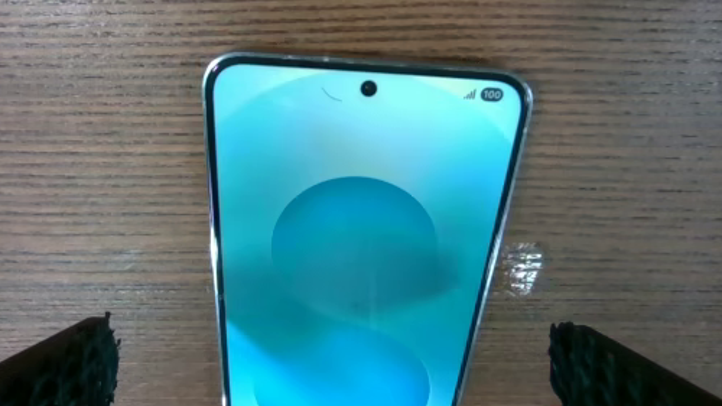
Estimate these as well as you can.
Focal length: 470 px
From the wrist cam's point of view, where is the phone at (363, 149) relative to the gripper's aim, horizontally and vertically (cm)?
0.5 cm to the right / 3.1 cm up
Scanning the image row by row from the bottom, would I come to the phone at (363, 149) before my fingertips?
no
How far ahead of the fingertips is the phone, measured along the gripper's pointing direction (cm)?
about 2.9 cm
